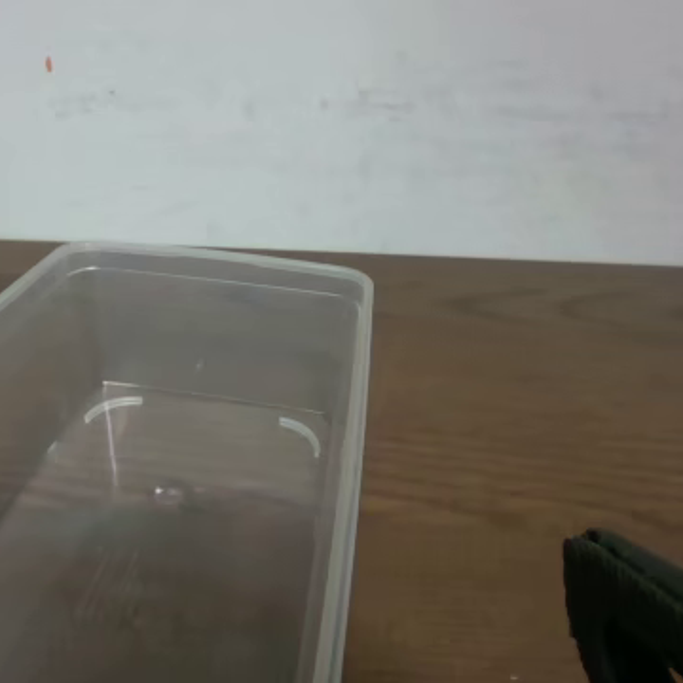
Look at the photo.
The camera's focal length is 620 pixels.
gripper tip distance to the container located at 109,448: 28.6 centimeters
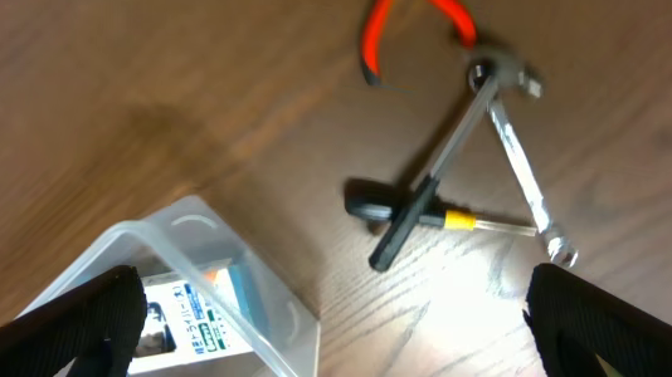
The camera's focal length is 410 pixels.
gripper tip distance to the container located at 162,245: 18.6 centimeters
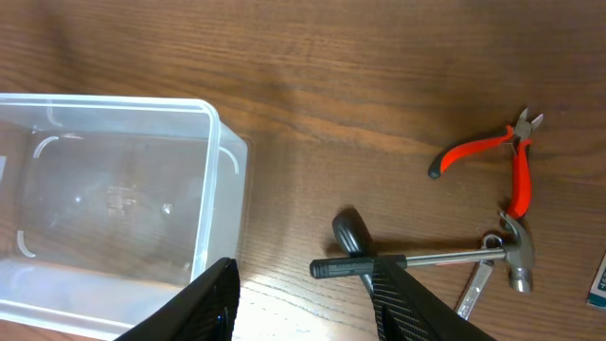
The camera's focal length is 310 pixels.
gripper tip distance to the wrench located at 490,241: 24.4 centimeters
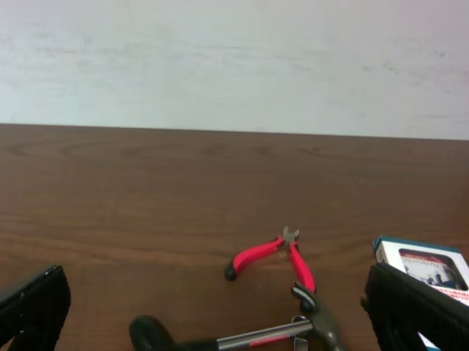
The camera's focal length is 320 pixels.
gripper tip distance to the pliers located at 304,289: 21.0 centimeters
